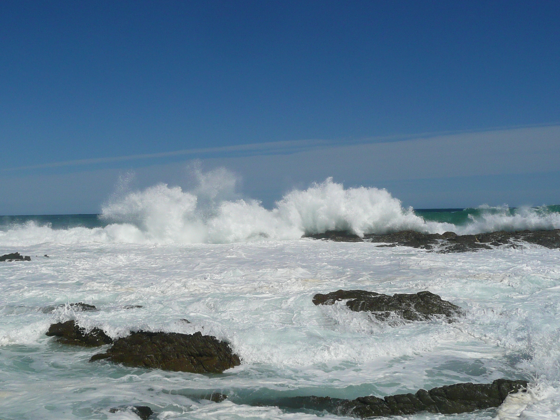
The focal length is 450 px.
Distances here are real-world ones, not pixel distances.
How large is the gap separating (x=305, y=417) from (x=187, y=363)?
215 centimetres

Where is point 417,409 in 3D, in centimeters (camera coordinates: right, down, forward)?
(144, 211, 483)

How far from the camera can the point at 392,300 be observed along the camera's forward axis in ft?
28.0

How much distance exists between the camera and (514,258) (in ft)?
47.2

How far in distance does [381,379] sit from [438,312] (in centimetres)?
292

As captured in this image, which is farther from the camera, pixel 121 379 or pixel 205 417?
pixel 121 379

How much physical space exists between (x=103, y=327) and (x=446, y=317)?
5.97 metres

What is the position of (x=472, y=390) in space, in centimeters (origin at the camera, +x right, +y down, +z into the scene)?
(210, 199, 505)

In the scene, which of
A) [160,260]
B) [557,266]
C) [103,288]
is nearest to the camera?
[103,288]

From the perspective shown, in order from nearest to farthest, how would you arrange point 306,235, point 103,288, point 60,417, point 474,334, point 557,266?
point 60,417 → point 474,334 → point 103,288 → point 557,266 → point 306,235

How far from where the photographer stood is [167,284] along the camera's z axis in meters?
11.1

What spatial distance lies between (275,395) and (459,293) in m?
5.84

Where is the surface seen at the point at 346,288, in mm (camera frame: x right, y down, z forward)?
(1530, 1813, 10514)

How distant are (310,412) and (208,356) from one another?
200 centimetres

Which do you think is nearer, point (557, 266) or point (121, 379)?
point (121, 379)

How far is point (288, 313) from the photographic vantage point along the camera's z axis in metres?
8.65

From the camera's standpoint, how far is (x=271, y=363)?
650 centimetres

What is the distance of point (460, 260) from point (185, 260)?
9053mm

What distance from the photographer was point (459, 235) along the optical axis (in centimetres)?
2353

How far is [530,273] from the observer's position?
11.5 metres

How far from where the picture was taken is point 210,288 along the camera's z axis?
34.9 feet

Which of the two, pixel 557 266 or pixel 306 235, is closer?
pixel 557 266

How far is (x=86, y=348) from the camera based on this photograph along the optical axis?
6.92 metres
